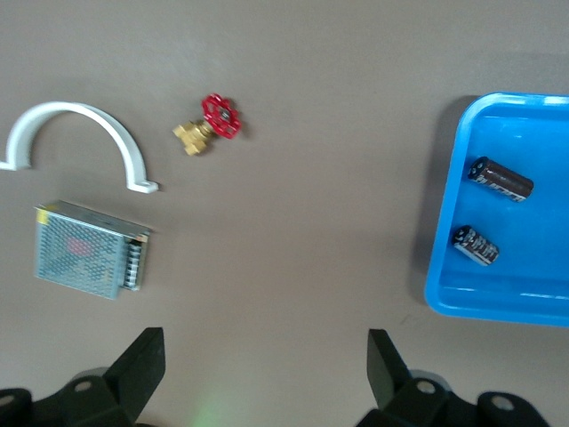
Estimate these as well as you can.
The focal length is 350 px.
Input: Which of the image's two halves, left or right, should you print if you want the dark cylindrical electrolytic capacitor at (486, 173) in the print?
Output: Right
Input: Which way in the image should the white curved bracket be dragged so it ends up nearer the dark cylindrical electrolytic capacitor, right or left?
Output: Right
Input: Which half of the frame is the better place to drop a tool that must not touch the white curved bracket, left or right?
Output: Right
